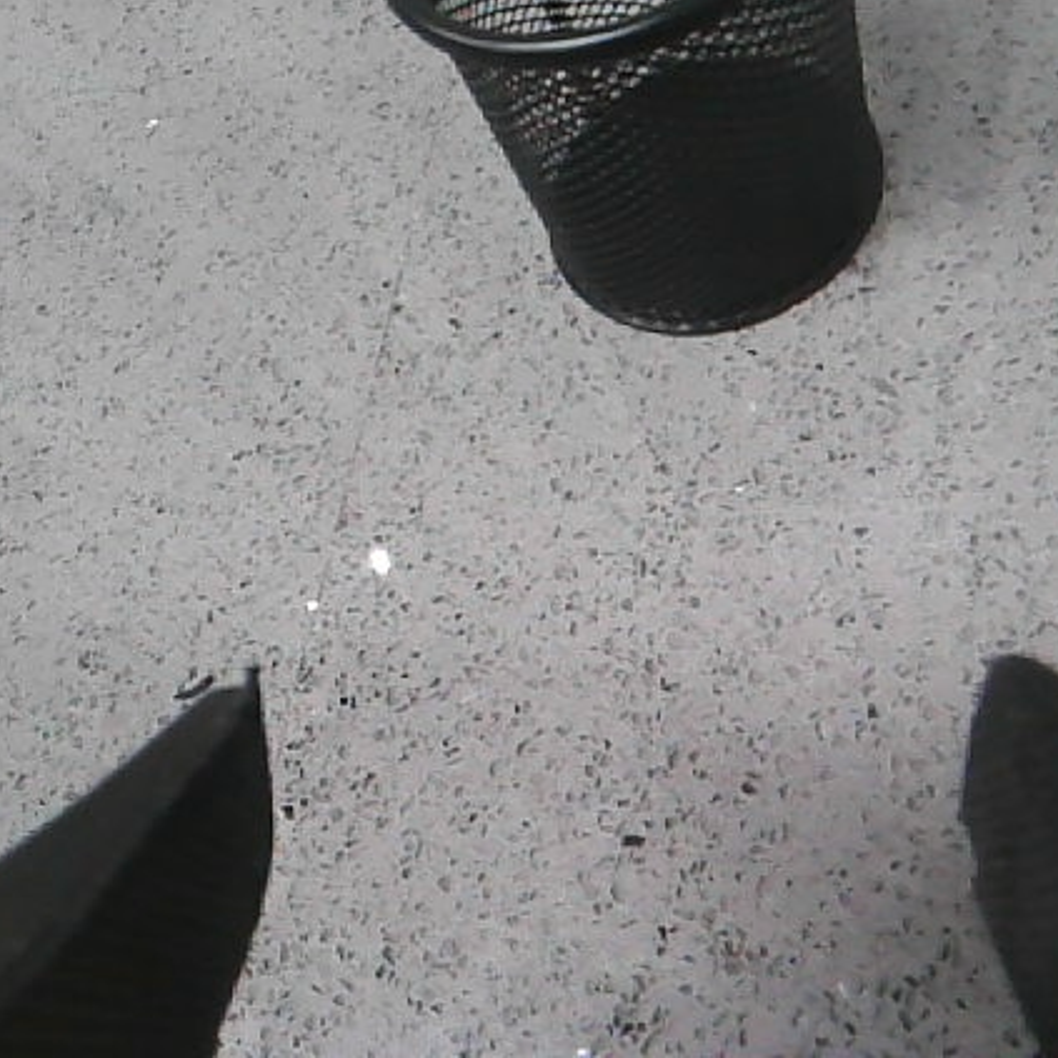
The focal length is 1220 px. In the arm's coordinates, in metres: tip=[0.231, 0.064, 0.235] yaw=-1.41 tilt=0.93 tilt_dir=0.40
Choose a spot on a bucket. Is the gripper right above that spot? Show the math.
Bucket: at (639, 83)
Going straight down, the gripper lands at: (831, 936)
Error right in the picture ≈ -0.006 m
Error up in the picture ≈ 0.127 m
Picture right, in the arm's axes = (cos(yaw), sin(yaw)) = (cos(-1.41), sin(-1.41)) = (0.160, -0.987)
Picture up, in the arm's axes = (-sin(yaw), cos(yaw)) = (0.987, 0.160)
Move = error right · picture right + error up · picture up = -0.006 · (0.160, -0.987) + 0.127 · (0.987, 0.160) = (0.124, 0.026) m
Target = tip + move = (0.231, 0.064) + (0.124, 0.026) = (0.355, 0.090) m
Length of the move = √(0.124² + 0.026²) = 0.127 m
Lined up (within 0.02 m)? 0.127 ≥ 0.02, so no
